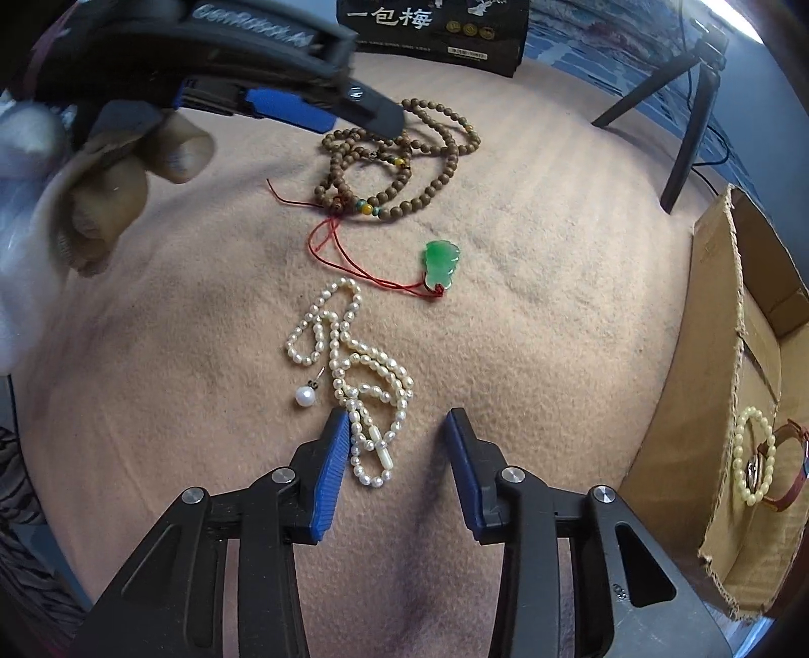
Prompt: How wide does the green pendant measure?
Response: Approximately 1.5 cm.

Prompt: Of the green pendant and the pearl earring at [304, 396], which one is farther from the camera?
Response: The green pendant.

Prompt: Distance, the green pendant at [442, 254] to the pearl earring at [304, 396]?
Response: Approximately 9.1 cm.

